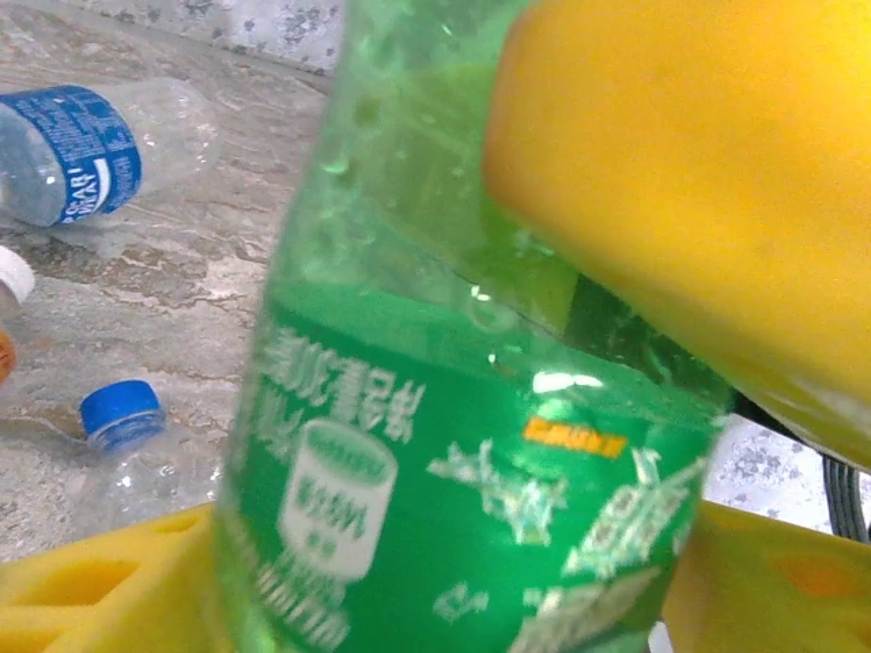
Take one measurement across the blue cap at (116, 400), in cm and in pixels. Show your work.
Real span ~ 1.6 cm
Opposite edges: (110, 385), (123, 418)
Span in the image = sqrt((123 - 110)**2 + (418 - 385)**2) = 35 px
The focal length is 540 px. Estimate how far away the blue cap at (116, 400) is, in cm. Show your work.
Distance from the camera = focal length * real span / span in the image = 540 * 1.6 / 35 = 24.7 cm
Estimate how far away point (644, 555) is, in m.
0.06
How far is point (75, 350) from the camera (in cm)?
26.3
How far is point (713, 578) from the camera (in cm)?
7.1
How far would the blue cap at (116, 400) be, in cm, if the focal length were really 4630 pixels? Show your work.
Distance from the camera = focal length * real span / span in the image = 4630 * 1.6 / 35 = 211.7 cm
